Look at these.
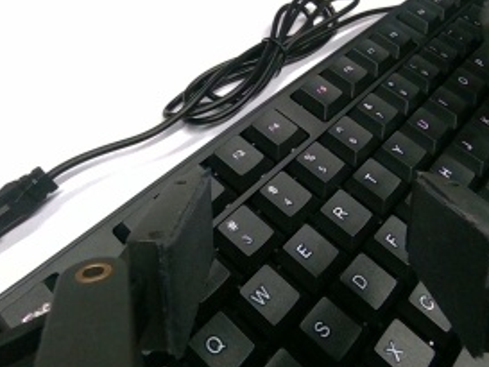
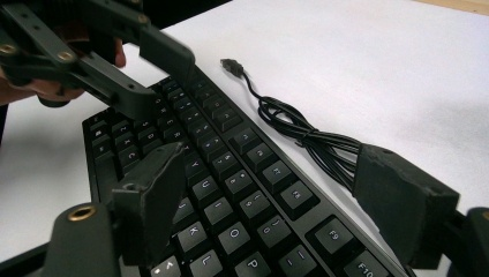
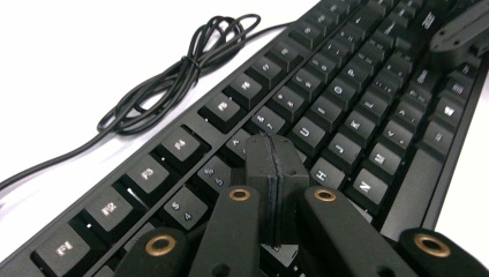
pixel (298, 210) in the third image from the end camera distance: 12.7 centimeters
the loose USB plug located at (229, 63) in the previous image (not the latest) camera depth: 27.5 centimeters
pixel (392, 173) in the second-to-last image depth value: 7.6 centimeters
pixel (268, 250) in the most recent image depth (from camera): 9.4 centimeters
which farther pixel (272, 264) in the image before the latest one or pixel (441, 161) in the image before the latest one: pixel (441, 161) in the image before the latest one
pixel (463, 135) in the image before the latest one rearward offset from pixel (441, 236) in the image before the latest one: 10.5 centimeters
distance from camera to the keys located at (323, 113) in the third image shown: 13.4 centimeters
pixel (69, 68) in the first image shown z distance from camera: 19.3 centimeters
